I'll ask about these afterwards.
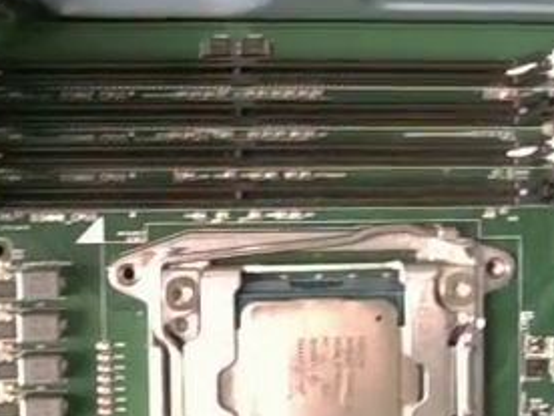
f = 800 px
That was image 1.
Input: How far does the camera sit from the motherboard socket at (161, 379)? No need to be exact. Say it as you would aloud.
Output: Twenty centimetres
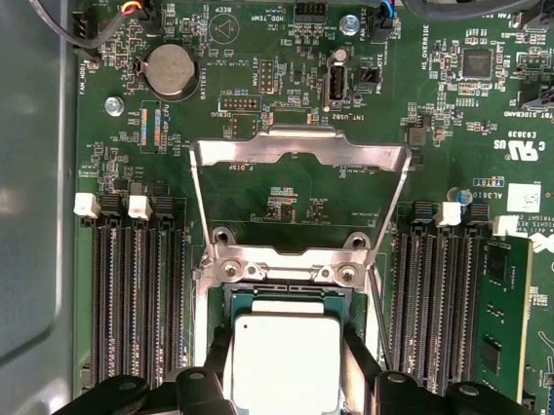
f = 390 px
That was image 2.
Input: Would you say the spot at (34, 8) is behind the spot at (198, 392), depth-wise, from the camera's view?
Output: Yep
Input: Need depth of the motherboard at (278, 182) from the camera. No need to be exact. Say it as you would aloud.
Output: Sixteen centimetres
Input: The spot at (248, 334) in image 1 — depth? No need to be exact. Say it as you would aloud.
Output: Twenty centimetres
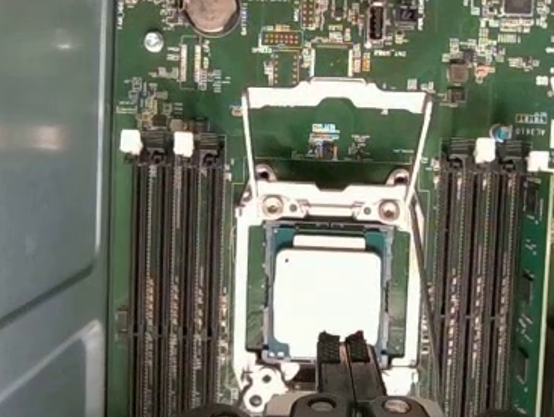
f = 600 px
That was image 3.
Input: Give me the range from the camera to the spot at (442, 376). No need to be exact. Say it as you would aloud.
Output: Twenty-five centimetres
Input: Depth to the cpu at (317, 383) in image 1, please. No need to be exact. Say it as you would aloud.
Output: Twenty centimetres
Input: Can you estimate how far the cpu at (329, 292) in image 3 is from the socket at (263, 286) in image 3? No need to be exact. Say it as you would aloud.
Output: Three centimetres
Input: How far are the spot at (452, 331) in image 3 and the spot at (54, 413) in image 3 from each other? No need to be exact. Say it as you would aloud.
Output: Sixteen centimetres
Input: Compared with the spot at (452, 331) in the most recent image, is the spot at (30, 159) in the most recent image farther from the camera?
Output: Nope
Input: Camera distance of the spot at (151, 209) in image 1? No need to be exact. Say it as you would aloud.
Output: Twenty centimetres
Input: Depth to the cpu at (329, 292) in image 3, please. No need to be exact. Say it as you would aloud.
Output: Twenty-four centimetres
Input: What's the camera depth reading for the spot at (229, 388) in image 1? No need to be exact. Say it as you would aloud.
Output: Twenty centimetres
